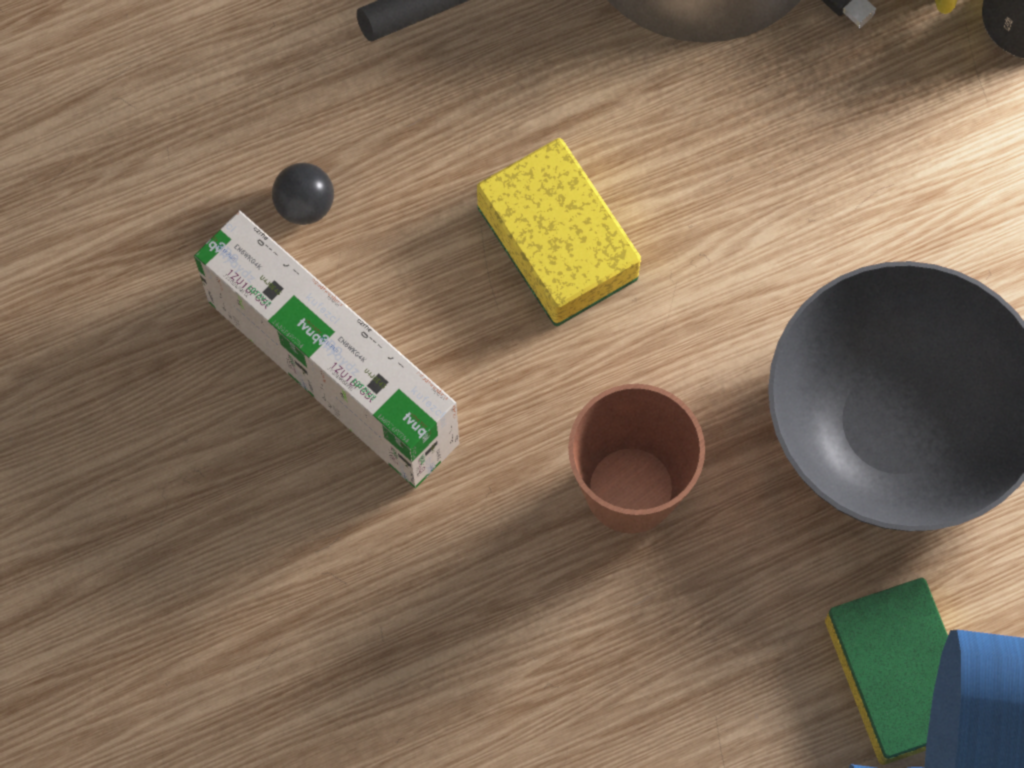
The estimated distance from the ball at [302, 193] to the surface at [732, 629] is thirty-eight centimetres.
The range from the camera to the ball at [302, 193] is one hundred seventy-one centimetres.
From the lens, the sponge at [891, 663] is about one hundred sixty-two centimetres away.
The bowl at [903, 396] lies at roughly one hundred seventy centimetres from the camera.
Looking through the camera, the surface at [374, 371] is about one hundred sixty-two centimetres away.
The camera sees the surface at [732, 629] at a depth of one hundred sixty-six centimetres.
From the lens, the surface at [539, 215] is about one hundred seventy centimetres away.
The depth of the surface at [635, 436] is one hundred sixty-seven centimetres.
